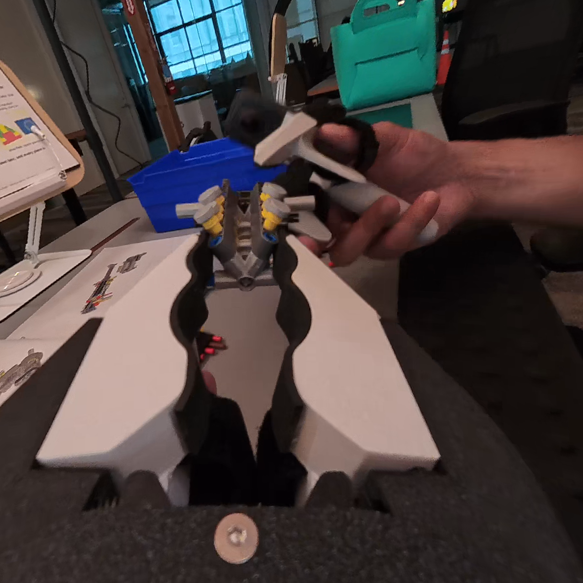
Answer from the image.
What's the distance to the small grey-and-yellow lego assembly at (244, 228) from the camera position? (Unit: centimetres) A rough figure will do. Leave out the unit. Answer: 14
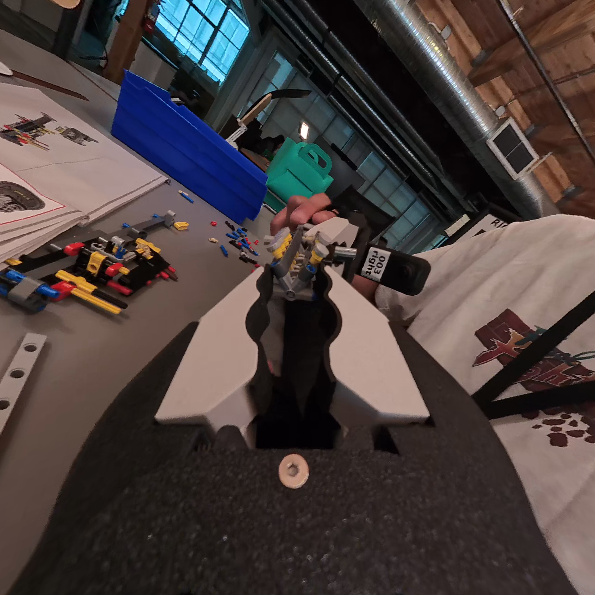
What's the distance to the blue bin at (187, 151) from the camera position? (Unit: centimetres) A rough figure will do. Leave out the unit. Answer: 46
